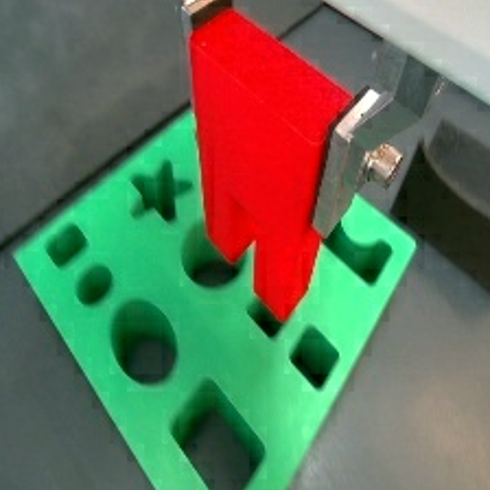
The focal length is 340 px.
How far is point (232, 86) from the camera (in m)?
0.12
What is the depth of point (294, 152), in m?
0.12
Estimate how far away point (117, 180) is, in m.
0.30
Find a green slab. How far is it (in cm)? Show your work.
Location: (114, 272)
Edges: (46, 228), (339, 389)
Size in pixels = sqrt((339 - 46)^2 + (389 - 228)^2) = 334 px
True size ≈ 23.9 cm
Distance from the camera = focal length * true size / size in pixels = 340 * 23.9 / 334 = 24.3 cm
